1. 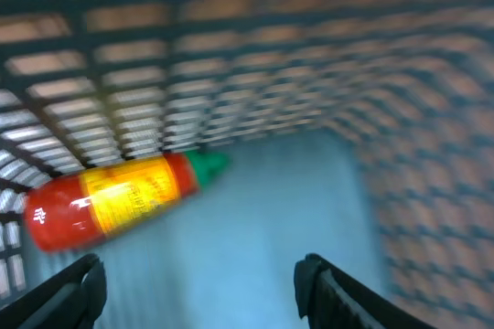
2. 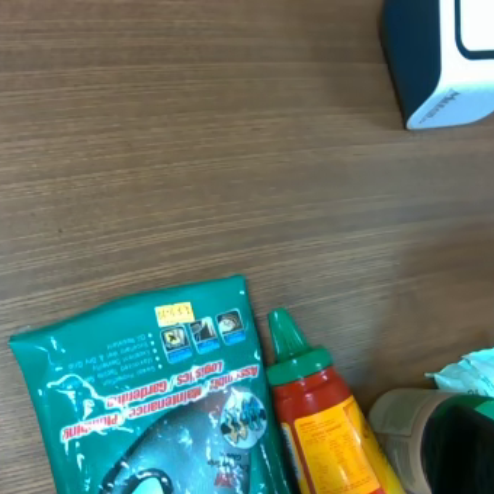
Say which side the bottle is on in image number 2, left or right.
Right.
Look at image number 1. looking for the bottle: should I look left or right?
Left.
